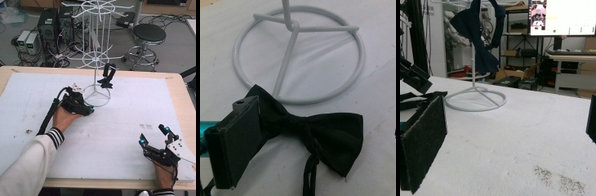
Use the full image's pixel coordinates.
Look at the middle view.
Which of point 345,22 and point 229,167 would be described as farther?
point 345,22

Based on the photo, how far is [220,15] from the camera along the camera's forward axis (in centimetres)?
22.2

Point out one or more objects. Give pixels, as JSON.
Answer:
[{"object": "black bow tie", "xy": [318, 131]}, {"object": "white wire rack", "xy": [283, 66]}]

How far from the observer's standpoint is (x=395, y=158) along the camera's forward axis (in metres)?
0.13

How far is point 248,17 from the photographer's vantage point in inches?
8.60

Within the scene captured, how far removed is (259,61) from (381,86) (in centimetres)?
12.3

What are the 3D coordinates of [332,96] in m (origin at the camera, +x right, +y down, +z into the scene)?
(0.032, -0.001, 0.159)

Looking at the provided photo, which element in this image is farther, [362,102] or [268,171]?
[362,102]

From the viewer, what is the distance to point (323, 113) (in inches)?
6.04

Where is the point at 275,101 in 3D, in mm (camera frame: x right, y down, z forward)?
(-18, 3, 144)

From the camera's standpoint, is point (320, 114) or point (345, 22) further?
point (345, 22)

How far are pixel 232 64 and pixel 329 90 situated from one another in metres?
0.10

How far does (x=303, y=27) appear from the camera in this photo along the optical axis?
20.0 cm

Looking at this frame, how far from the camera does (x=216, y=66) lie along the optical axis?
0.18 meters

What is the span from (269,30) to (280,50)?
0.03m

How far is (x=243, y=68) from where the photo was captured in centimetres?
18.1

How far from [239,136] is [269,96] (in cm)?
6.9

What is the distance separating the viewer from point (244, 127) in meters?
0.08
